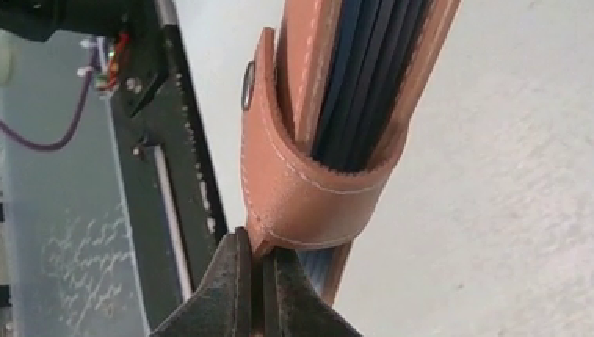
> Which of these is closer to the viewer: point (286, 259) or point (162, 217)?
Point (286, 259)
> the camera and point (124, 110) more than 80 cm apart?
No
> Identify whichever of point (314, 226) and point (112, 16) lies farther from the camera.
Point (112, 16)
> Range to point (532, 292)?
Approx. 26.8 cm
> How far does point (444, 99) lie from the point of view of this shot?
Approx. 30.9 cm
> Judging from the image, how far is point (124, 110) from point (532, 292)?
Approx. 40.6 cm
